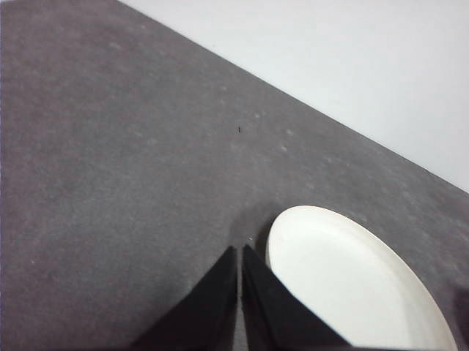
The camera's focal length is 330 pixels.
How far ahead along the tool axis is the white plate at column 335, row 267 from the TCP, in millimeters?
Approx. 185 mm
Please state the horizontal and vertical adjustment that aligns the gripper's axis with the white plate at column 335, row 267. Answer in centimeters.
Right: 9.8 cm, then down: 13.8 cm
